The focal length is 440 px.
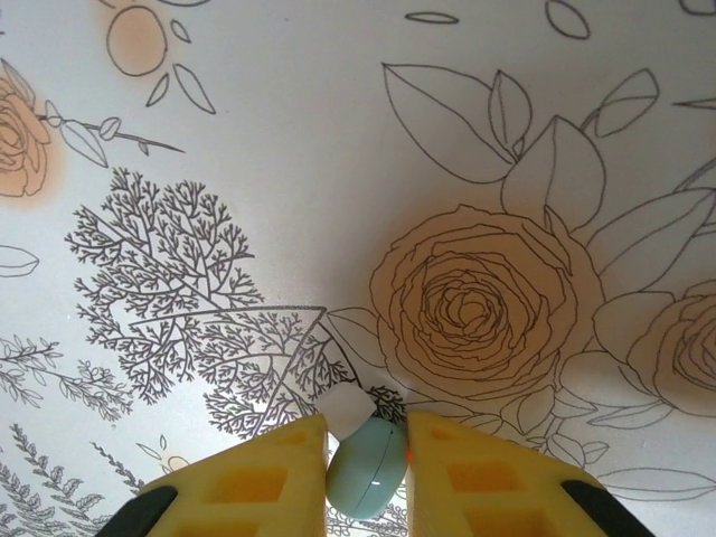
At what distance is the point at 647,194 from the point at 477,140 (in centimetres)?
2.7

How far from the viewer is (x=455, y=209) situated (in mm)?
74

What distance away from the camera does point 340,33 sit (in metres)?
0.069

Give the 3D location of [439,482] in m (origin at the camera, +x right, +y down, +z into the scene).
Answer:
(0.011, 0.031, 0.063)

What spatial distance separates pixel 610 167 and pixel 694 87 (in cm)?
1.4

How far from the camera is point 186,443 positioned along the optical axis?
0.113 metres

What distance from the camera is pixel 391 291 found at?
0.083 metres

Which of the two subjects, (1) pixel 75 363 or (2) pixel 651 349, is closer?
(2) pixel 651 349

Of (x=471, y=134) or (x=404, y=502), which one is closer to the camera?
(x=471, y=134)

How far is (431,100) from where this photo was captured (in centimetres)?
6.9

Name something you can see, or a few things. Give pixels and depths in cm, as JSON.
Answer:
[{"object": "tiny glossy teal earbud", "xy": [367, 476], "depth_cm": 8.4}, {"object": "floral-printed tabletop", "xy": [280, 134], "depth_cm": 7.7}]

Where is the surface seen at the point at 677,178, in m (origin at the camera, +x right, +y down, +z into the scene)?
(0.047, -0.013, 0.064)

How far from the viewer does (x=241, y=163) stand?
81 mm

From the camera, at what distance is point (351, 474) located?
0.278 feet

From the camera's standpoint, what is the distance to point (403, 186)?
75 millimetres

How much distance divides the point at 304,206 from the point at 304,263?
0.037 ft

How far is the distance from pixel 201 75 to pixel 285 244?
34 mm

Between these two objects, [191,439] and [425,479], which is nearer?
[425,479]
